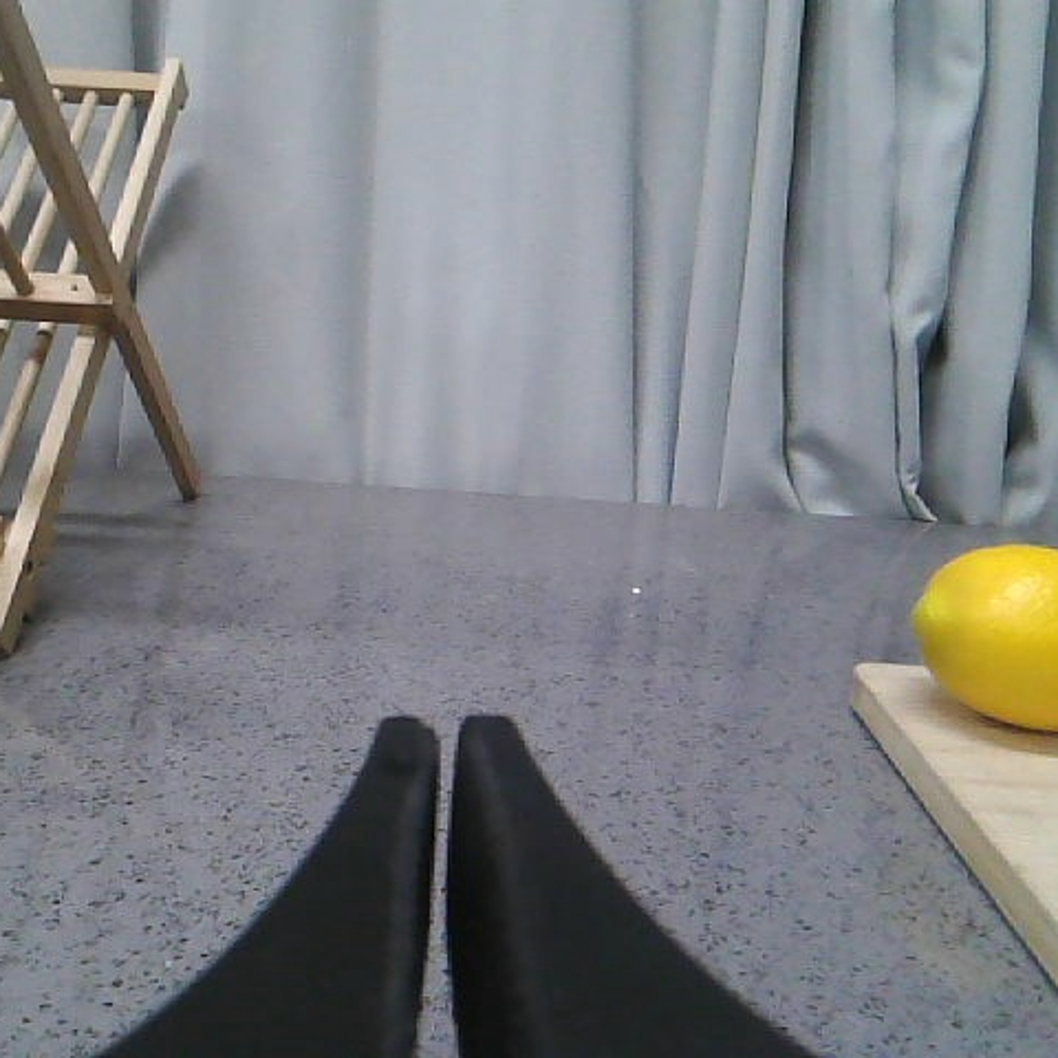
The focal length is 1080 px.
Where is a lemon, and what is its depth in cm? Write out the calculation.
Position in the image: (1037, 633)
Edges: (1032, 547), (1032, 728)
Span in pixels = 728 - 547 = 181 px
Actual span ≈ 6.2 cm
Depth = focal length * actual span / span in pixels = 1080 * 6.2 / 181 = 37.0 cm
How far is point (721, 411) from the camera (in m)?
0.754
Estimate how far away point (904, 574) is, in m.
0.636
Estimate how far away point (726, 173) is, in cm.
71.1
